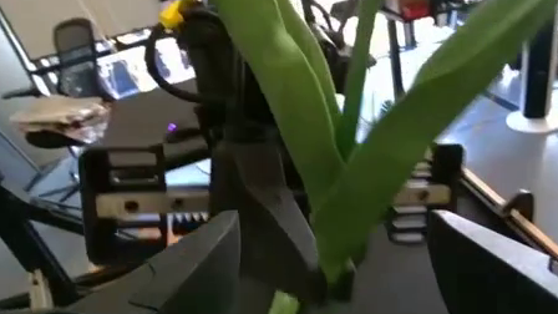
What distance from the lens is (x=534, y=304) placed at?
6.3 centimetres

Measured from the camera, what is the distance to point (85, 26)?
268.0 centimetres

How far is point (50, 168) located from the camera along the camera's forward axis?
3.43m

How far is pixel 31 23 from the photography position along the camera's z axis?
9.483ft

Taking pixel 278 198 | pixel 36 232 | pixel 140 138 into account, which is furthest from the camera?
pixel 140 138

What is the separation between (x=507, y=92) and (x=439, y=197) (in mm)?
3087

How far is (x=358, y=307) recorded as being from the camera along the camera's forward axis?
578mm

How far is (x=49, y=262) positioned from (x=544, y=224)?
1.88 meters

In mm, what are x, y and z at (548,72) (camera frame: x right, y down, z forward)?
(1595, -498, 2272)

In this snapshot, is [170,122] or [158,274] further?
[170,122]

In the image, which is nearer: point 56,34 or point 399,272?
point 399,272

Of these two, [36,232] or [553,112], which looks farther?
[553,112]

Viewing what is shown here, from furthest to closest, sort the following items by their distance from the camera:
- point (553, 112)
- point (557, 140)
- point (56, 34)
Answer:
point (56, 34), point (553, 112), point (557, 140)

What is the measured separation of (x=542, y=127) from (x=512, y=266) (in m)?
2.77

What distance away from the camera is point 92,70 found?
9.168 ft

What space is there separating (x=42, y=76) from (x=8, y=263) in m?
1.31

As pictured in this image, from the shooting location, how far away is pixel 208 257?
0.250 ft

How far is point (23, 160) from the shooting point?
3.29 metres

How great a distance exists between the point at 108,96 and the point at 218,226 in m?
2.77

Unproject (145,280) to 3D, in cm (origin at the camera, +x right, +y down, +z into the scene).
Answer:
(-2.2, 2.1, 6.8)

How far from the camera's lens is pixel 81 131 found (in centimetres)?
235.1

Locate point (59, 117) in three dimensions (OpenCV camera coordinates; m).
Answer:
(-1.246, -0.224, 2.377)

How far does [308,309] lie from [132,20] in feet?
9.68
